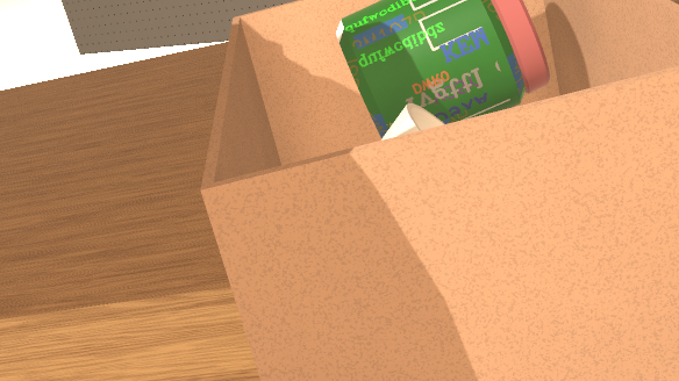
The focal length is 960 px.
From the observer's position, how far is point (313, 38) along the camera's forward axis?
0.621 meters

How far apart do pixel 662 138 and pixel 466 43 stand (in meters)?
0.185

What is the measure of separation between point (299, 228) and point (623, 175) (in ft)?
0.381

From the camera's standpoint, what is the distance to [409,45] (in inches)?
20.30

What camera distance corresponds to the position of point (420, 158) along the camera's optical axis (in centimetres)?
34.0

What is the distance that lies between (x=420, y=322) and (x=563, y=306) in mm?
53

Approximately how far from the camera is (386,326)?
36.4cm

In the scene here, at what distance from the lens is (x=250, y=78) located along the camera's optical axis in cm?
58.3

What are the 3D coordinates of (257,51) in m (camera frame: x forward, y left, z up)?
(0.622, 0.053, 0.090)

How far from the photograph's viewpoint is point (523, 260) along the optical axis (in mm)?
358

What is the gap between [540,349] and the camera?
37.2 cm

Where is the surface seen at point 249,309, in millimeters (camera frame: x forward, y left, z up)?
(358, 33, -44)

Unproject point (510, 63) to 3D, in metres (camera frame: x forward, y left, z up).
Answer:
(0.517, -0.091, 0.068)

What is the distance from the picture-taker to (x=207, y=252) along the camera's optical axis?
2.659 metres

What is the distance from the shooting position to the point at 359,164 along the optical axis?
339mm
